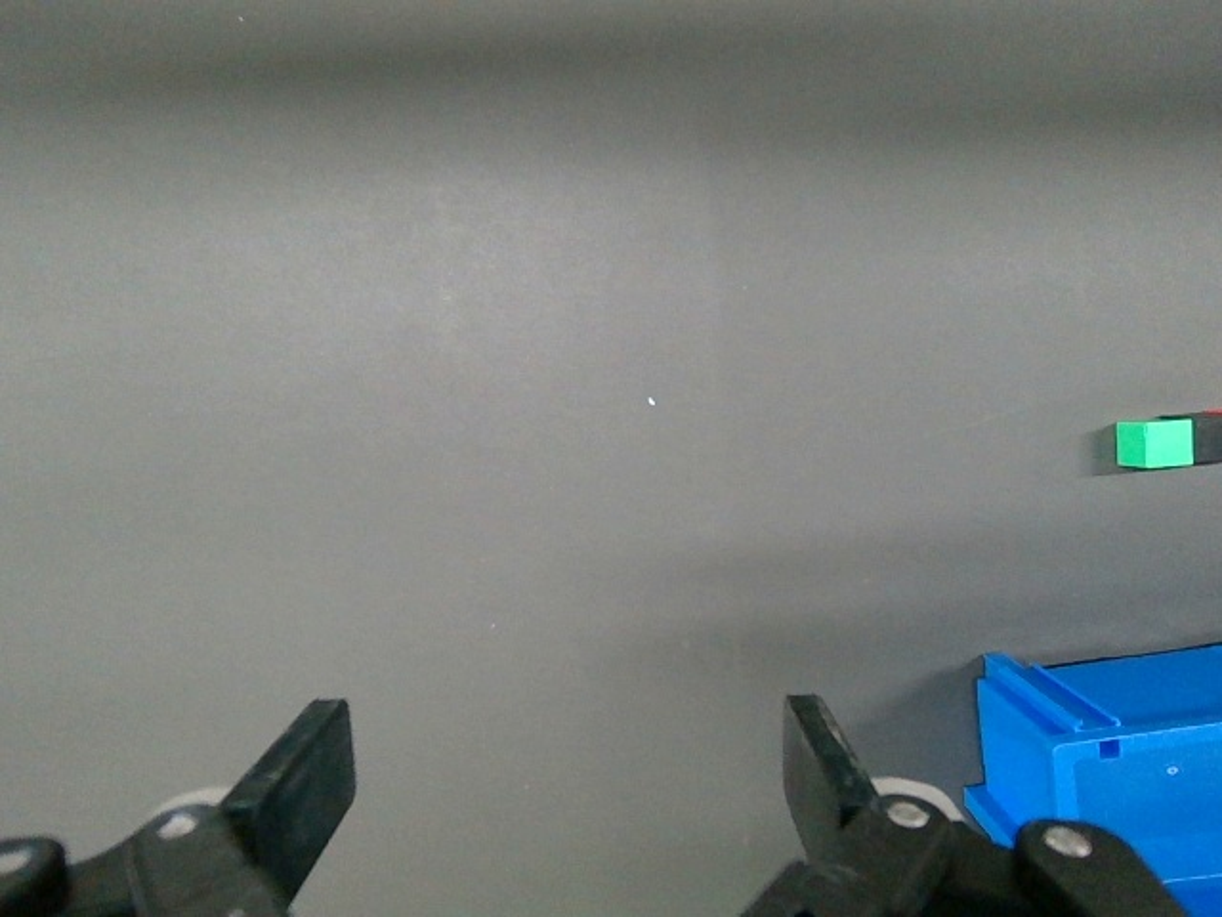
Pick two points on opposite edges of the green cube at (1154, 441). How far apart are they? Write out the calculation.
True span ≈ 3.7 cm
Edges: (1153, 420), (1156, 468)
Span in pixels = sqrt((1156 - 1153)^2 + (468 - 420)^2) = 48 px
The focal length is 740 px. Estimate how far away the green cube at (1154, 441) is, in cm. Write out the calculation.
Depth = focal length * true span / span in pixels = 740 * 3.7 / 48 = 57.0 cm
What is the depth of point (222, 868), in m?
0.093
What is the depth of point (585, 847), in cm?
62.7
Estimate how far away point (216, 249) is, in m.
0.572
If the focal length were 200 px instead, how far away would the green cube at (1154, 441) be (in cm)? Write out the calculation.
Depth = focal length * true span / span in pixels = 200 * 3.7 / 48 = 15.4 cm
